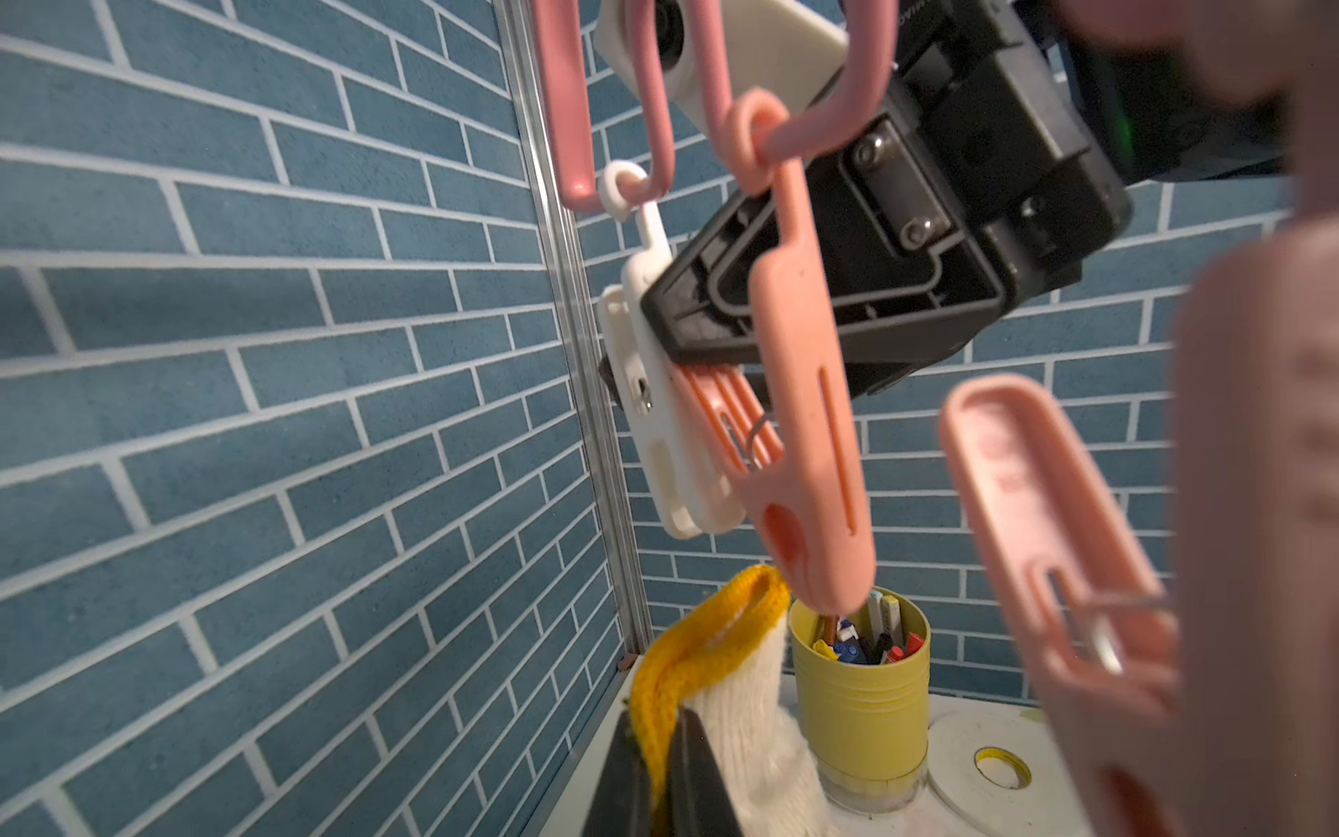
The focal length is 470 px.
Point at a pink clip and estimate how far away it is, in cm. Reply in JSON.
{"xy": [797, 483], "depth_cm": 7.8}
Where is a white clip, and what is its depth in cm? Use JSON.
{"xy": [694, 498], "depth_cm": 10.0}
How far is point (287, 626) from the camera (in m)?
0.29
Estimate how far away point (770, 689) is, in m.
0.09
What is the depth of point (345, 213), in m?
0.34
